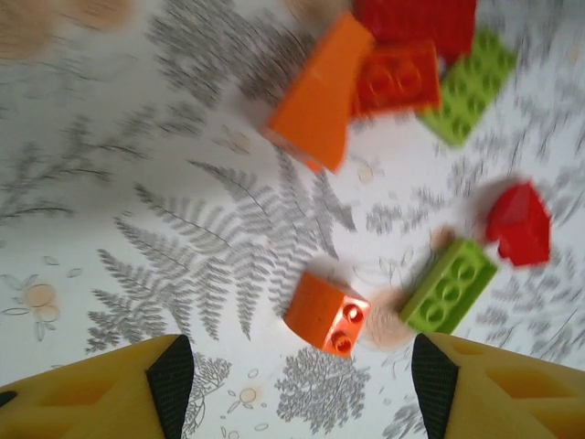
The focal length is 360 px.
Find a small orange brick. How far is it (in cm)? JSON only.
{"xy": [329, 314], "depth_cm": 18.1}
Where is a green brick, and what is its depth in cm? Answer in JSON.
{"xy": [448, 285], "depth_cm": 21.2}
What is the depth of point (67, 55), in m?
0.164
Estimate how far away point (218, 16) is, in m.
0.177
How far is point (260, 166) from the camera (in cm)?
19.1
